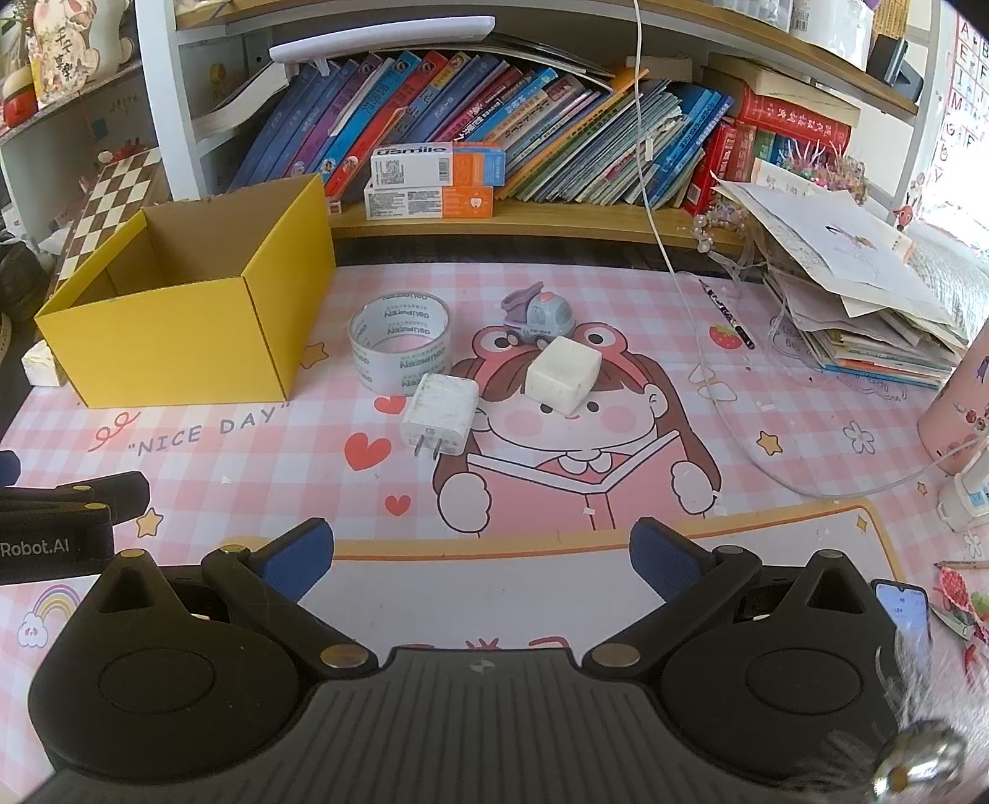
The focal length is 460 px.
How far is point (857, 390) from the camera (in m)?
0.380
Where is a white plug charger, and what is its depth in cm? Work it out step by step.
Location: (441, 416)
Edge pixels: (429, 449), (450, 376)
Apparent size = √((450 − 429)² + (449 − 376)²) = 76 px
Real size ≈ 5.6 cm
Depth = focal length × real size ÷ apparent size = 460 × 5.6 ÷ 76 = 33.9 cm
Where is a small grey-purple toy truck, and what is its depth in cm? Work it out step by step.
Location: (538, 314)
Edge pixels: (504, 320), (569, 305)
Apparent size = √((569 − 504)² + (320 − 305)²) = 67 px
Real size ≈ 5.8 cm
Depth = focal length × real size ÷ apparent size = 460 × 5.8 ÷ 67 = 39.8 cm
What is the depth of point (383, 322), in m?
0.394
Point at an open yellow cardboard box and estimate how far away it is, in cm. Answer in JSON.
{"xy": [180, 334], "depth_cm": 29.3}
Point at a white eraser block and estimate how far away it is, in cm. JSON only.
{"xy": [563, 373], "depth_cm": 34.1}
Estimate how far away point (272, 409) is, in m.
0.349
